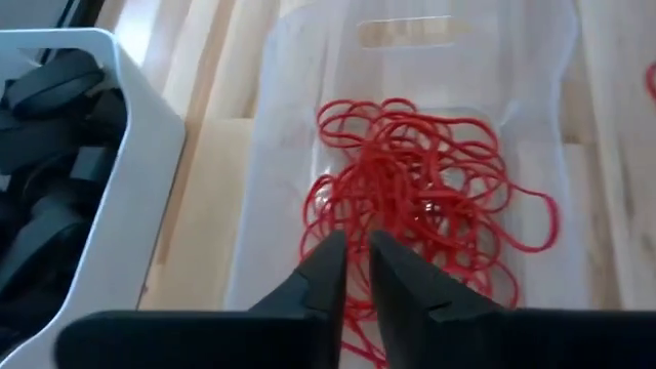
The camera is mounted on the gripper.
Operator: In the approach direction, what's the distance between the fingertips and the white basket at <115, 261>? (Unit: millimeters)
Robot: 66
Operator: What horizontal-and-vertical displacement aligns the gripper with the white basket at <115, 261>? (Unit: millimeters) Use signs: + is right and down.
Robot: (-134, 50)
